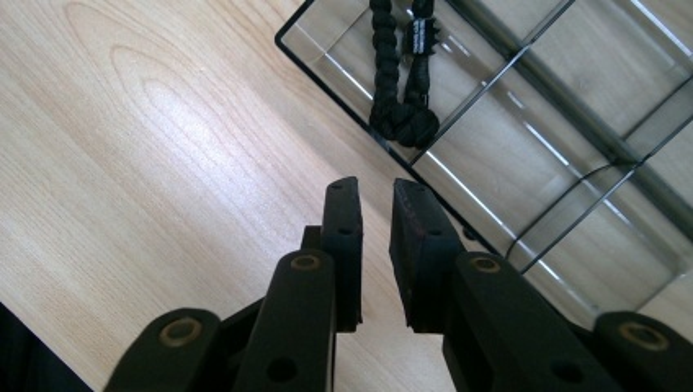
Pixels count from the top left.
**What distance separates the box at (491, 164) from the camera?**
15.6 cm

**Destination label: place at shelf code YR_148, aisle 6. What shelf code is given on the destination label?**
Shelf code YR_148

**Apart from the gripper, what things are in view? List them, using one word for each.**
Table, container, cord

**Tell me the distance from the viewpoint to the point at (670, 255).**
15.2 cm

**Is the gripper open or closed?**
The gripper is open.

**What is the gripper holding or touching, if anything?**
Nothing

